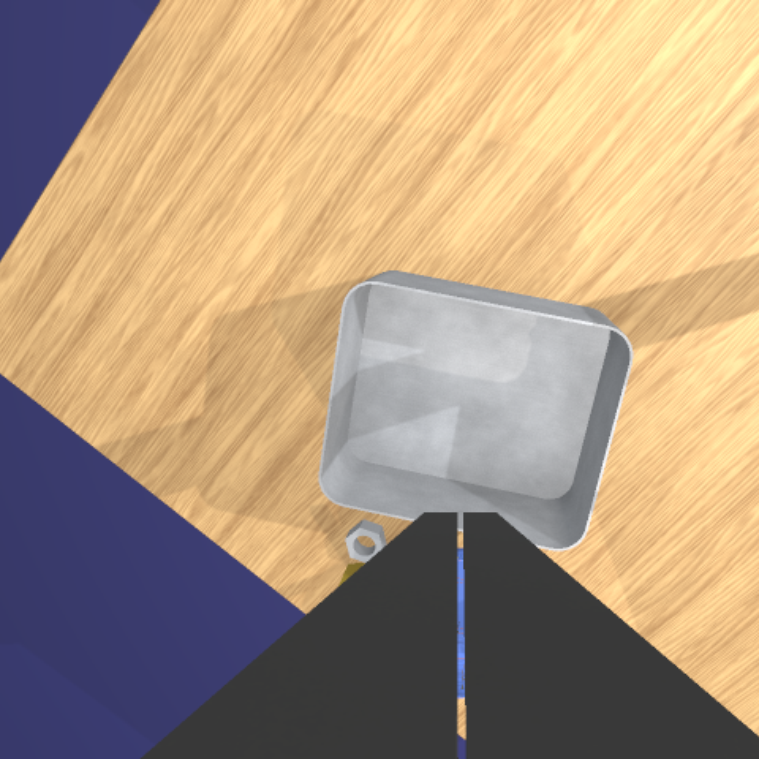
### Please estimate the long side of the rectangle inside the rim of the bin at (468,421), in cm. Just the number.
20.3

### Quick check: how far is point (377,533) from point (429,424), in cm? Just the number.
11.1

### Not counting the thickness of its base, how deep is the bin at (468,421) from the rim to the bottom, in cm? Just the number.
8.8

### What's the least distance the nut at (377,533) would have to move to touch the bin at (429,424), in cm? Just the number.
5.5

